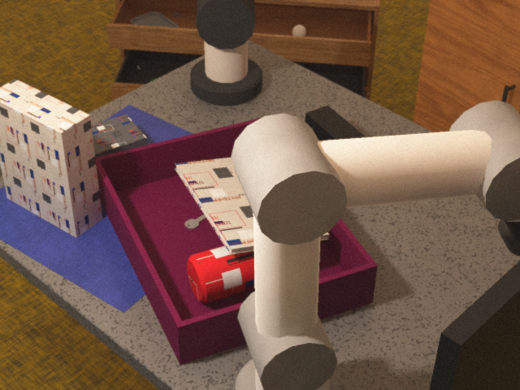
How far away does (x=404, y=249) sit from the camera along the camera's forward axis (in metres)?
1.46

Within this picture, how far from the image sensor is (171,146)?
1.54m

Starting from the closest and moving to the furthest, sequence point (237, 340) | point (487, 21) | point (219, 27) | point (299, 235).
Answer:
point (299, 235) < point (237, 340) < point (219, 27) < point (487, 21)

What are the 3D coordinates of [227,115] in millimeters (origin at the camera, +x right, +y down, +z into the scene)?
(-61, -148, 1735)

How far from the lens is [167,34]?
272.4 cm

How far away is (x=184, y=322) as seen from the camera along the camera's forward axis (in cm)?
122.9

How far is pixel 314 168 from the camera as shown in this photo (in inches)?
36.24

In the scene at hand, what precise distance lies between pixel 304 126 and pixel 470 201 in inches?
25.34

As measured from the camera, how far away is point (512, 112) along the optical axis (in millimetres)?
1065

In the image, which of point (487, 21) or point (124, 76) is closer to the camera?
point (487, 21)

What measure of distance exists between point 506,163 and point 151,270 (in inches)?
21.04

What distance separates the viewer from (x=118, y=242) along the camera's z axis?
4.785 feet

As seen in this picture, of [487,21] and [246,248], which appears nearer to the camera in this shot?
[246,248]

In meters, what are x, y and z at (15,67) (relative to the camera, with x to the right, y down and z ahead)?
(-0.902, -0.468, 3.428)

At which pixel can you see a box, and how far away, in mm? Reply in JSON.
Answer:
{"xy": [49, 158], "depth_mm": 1391}

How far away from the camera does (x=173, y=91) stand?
1797 mm

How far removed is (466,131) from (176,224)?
1.923 feet

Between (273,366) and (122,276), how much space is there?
1.284 ft
